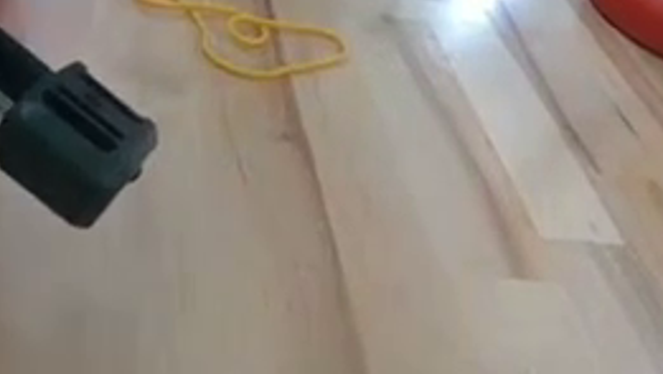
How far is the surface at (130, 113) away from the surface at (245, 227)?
Approx. 3.4 inches.
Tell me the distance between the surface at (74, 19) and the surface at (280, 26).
Approx. 4.1 inches.
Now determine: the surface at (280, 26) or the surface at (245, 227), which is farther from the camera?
The surface at (280, 26).
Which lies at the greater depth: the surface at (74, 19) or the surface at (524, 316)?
The surface at (74, 19).
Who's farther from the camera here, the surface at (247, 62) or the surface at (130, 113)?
The surface at (247, 62).
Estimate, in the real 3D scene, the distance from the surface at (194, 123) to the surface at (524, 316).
Approx. 6.0 inches.
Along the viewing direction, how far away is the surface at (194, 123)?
Approx. 13.5 inches.
